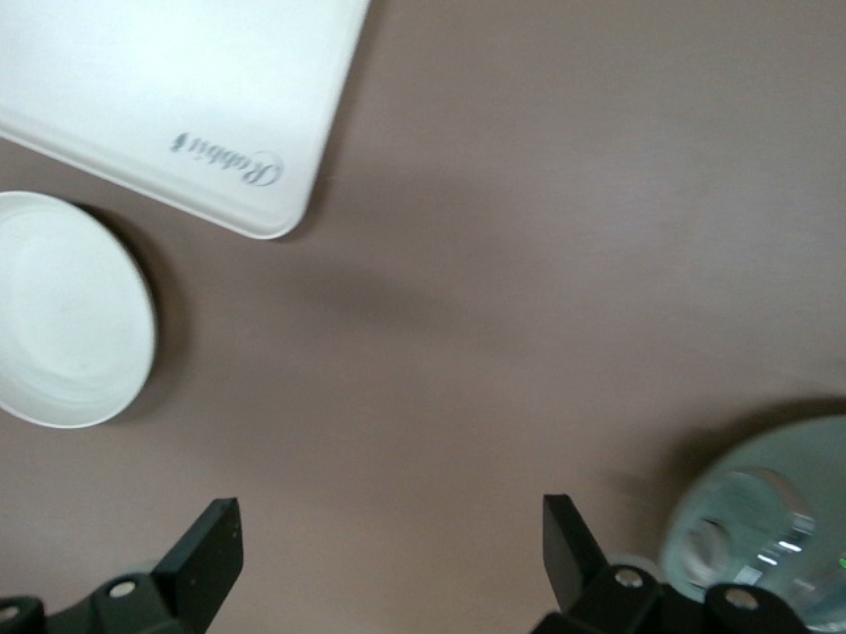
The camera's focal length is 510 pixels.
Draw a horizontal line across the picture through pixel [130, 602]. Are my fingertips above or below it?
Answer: The fingertips appear above pixel [130, 602] in the picture.
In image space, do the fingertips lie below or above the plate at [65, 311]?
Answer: In the frame, the fingertips are below the plate at [65, 311].
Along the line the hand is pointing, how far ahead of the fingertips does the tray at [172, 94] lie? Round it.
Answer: Roughly 24 centimeters.
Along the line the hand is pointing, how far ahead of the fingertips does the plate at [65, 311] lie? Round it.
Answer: Roughly 28 centimeters.
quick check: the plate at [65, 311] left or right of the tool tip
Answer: For the plate at [65, 311], it's left.
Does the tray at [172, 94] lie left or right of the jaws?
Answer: Easy: left.
